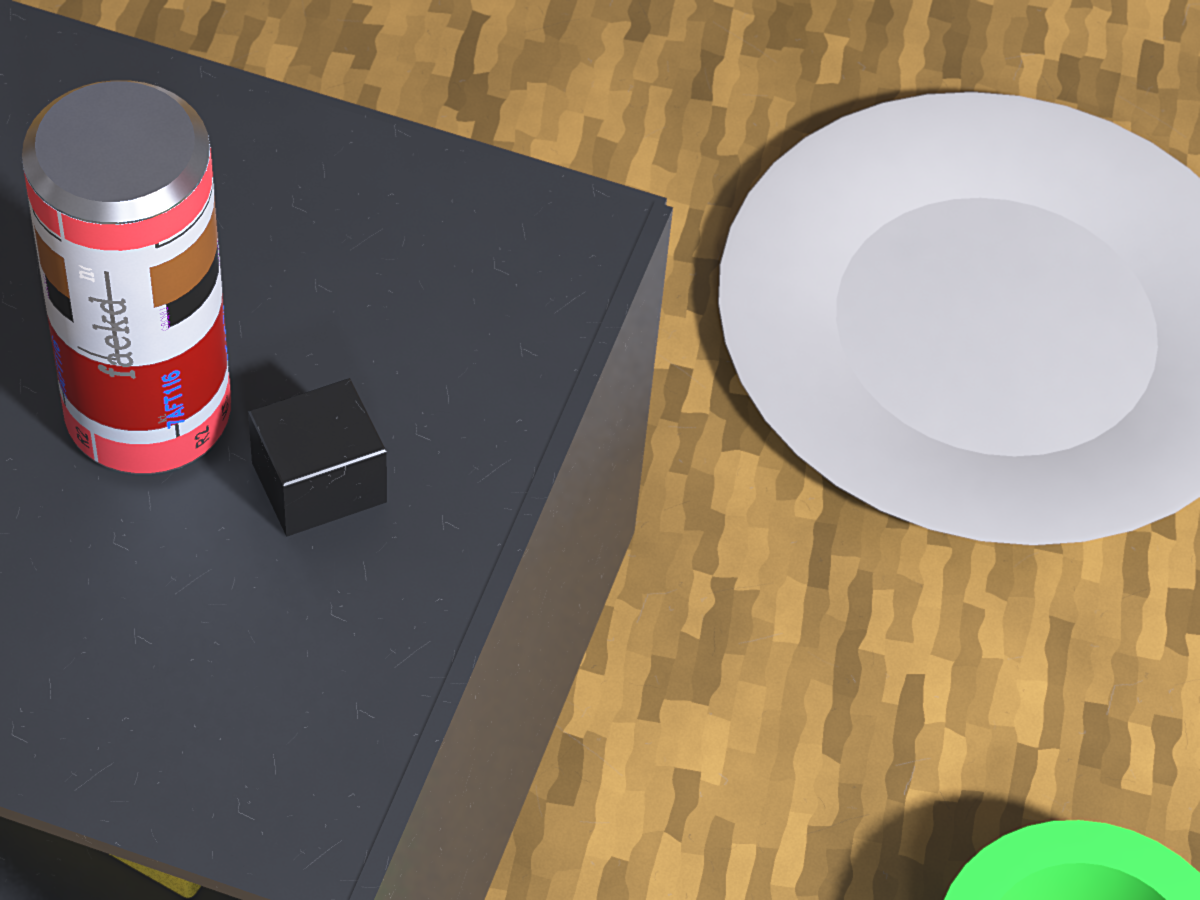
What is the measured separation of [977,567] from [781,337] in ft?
0.421

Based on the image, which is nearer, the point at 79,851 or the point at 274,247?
the point at 274,247

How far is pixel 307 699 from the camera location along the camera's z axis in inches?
35.01

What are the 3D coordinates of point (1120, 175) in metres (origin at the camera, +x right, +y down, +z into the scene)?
(0.226, -0.119, 1.278)

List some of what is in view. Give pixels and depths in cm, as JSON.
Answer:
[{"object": "block", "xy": [318, 456], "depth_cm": 90.4}]

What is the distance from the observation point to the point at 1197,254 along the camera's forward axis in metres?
1.256

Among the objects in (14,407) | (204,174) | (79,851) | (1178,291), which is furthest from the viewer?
(1178,291)

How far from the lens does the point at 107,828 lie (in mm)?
861

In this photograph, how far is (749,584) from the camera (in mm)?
1162

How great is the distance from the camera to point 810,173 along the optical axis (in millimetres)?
1267

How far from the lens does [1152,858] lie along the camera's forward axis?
1.049 metres

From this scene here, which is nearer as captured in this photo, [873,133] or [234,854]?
[234,854]

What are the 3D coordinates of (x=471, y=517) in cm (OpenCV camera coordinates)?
(-4.1, 2.1, 93.0)

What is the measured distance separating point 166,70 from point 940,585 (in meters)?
0.369

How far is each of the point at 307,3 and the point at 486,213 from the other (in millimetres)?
359

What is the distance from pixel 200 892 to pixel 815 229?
395 millimetres

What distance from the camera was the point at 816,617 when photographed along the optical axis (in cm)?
115.5

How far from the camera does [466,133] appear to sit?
1.287 m
